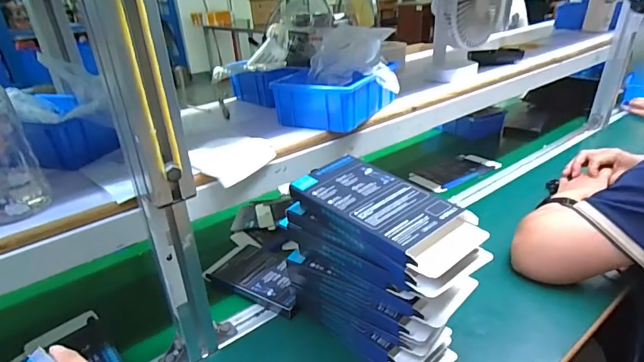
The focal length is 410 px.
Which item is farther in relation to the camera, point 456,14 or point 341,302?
point 456,14

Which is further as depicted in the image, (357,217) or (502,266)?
(502,266)

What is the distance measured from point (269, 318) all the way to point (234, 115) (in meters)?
0.35

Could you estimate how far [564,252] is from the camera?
0.59 meters

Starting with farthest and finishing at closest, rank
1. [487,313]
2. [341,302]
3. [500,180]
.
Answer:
[500,180] → [487,313] → [341,302]

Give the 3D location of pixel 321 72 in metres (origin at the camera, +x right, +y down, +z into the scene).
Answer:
(-0.003, -0.170, 0.660)

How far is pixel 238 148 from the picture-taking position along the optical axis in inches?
20.88

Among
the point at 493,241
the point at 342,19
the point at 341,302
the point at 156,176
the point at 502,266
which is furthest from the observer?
the point at 342,19

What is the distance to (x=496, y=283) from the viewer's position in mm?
631

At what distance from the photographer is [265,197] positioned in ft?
2.92

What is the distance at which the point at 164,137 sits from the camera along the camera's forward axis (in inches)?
13.96

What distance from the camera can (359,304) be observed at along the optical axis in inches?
18.63

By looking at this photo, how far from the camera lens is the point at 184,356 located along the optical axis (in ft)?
1.67

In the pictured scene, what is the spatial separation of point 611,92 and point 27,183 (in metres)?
1.38

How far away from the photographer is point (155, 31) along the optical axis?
0.33m

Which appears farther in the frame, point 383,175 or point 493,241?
point 493,241

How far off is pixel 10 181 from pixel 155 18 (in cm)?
24.0

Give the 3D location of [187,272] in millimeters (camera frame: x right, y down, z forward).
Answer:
(-158, 107, 462)

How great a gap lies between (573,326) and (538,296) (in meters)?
0.07

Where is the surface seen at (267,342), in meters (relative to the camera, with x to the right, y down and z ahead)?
(-0.076, 0.223, 0.542)

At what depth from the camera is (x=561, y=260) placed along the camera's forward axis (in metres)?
0.59

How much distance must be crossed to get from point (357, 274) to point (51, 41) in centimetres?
57.6

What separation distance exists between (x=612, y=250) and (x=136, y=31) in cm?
63.5
